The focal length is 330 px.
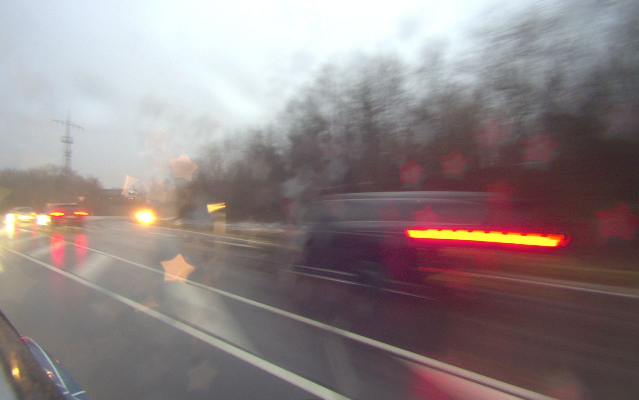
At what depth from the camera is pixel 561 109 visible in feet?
41.6

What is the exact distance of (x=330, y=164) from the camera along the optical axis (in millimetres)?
19057

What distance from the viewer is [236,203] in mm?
27365

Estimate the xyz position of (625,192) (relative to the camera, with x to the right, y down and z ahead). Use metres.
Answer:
(10.01, -0.21, 10.68)

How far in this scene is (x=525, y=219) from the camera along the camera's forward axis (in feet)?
12.3

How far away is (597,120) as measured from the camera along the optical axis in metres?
12.1

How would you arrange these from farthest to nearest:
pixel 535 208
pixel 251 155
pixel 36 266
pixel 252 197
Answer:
pixel 251 155 → pixel 252 197 → pixel 36 266 → pixel 535 208

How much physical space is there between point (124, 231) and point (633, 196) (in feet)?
78.5

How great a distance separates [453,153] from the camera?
14082mm

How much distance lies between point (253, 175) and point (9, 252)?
17.0 metres

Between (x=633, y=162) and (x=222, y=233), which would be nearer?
(x=633, y=162)

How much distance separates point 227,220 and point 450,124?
18.1m

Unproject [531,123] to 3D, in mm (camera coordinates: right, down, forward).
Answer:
(7139, -2406, 10952)

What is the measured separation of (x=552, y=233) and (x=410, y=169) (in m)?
12.1

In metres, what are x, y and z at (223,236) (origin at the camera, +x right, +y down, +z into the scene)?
(-4.12, 1.68, 15.11)

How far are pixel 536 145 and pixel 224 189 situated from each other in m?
23.7

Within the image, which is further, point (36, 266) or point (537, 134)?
point (537, 134)

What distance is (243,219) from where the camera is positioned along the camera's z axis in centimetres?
2433

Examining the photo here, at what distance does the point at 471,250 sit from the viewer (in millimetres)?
3978

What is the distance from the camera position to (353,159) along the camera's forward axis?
1796 cm

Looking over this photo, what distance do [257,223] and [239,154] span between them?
288 inches

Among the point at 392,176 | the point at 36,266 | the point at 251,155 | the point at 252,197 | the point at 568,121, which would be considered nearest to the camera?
the point at 36,266
